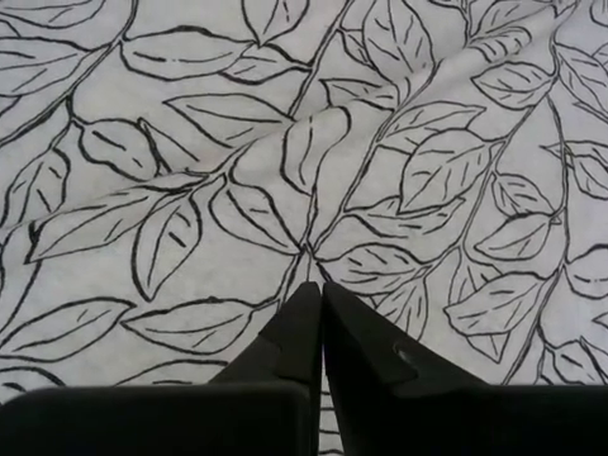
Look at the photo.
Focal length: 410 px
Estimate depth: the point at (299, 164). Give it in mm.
183

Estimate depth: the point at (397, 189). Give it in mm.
195

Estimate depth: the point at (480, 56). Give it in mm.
221

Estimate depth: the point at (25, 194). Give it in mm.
151

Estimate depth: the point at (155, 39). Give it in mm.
174

